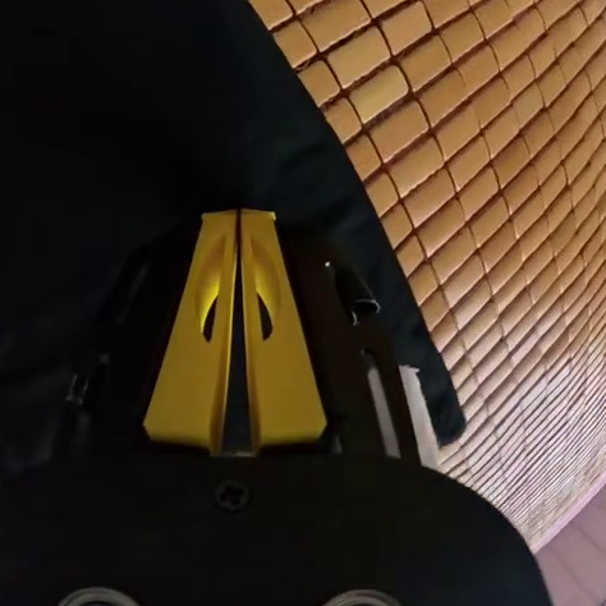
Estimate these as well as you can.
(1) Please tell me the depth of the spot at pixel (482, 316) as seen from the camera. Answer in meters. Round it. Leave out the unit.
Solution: 0.27
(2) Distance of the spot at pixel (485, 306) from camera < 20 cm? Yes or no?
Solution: no
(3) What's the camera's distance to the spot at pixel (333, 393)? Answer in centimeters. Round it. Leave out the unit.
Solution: 7
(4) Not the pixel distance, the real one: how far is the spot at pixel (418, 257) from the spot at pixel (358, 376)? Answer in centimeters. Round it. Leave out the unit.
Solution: 17
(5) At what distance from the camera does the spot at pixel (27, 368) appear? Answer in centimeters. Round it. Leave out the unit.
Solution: 17
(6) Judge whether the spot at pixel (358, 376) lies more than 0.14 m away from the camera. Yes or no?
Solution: no
